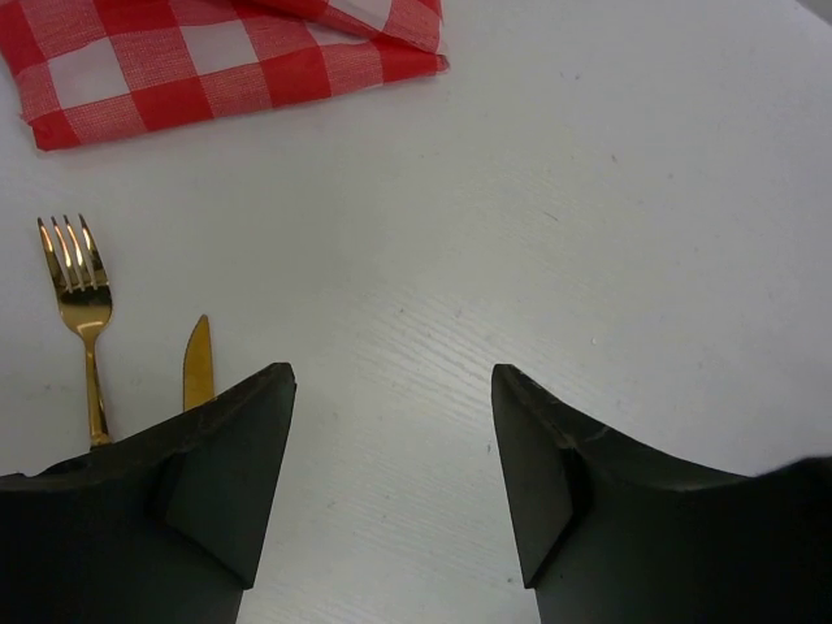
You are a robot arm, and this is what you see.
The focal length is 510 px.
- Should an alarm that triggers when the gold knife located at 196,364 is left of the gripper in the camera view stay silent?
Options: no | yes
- no
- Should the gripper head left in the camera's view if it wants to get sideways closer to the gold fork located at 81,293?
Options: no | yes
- yes
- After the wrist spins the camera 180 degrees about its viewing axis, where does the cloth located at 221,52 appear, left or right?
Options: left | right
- right
